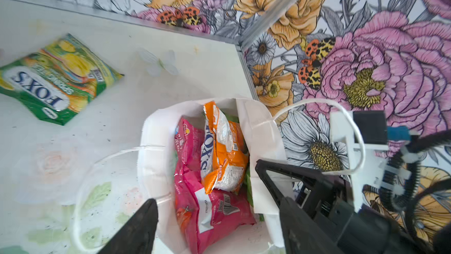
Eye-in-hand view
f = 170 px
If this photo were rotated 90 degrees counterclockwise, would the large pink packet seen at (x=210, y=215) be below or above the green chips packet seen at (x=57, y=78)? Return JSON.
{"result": "above"}

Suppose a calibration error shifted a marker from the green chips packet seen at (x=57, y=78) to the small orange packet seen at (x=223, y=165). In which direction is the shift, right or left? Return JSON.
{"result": "right"}

